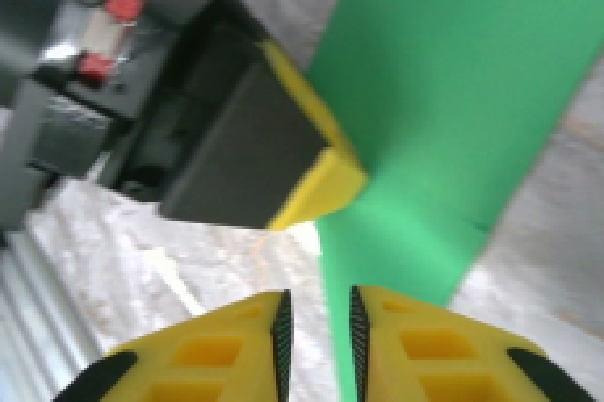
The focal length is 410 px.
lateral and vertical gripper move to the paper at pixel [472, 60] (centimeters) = right by 5.3 / up by 4.1
